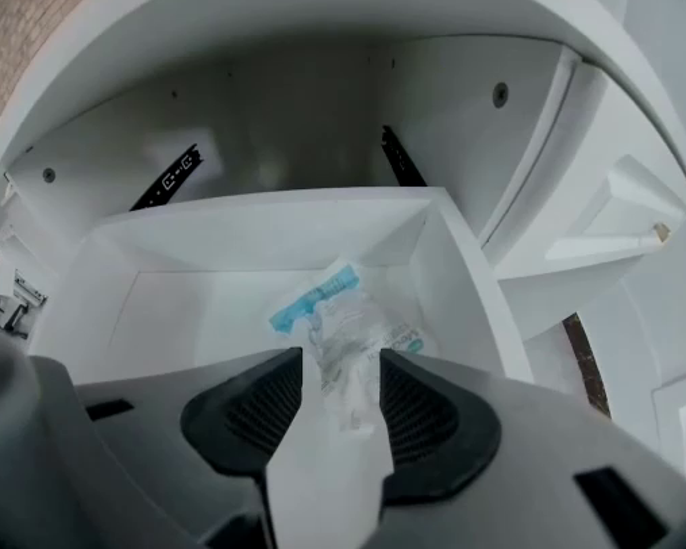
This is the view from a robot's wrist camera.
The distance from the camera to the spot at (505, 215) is 10.7 cm.
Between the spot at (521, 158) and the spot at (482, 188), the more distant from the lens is the spot at (482, 188).
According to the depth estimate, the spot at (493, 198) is 10.5 cm from the camera.
